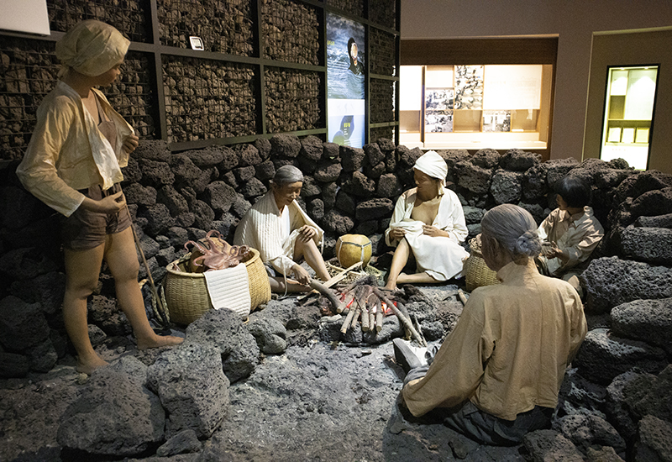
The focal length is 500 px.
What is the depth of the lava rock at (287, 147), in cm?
552.0
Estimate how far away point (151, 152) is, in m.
4.133
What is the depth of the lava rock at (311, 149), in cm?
583.6
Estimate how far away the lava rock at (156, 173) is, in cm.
419.5
